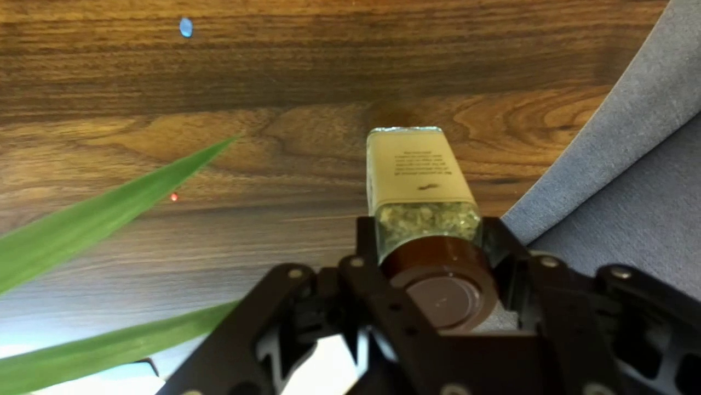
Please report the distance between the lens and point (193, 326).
33.9 centimetres
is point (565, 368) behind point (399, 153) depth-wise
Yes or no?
no
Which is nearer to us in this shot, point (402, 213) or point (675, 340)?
point (675, 340)
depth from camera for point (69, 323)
33.2 centimetres
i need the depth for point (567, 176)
104.1 centimetres
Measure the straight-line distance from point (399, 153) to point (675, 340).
12.2 centimetres
